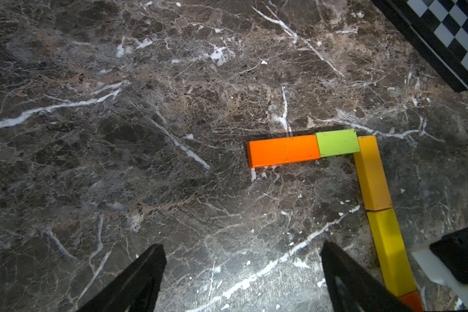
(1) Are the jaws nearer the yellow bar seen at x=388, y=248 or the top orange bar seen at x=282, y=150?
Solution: The top orange bar
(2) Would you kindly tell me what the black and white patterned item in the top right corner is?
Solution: It looks like part of a checkerboard.
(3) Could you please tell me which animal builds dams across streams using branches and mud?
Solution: The beaver
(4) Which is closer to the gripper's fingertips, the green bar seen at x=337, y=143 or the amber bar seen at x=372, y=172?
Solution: The green bar
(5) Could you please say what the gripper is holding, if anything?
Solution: Nothing at all
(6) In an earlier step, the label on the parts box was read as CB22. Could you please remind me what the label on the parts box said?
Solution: The label on the parts box said CB22.
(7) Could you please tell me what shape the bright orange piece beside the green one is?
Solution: It is a rectangular bar shape.
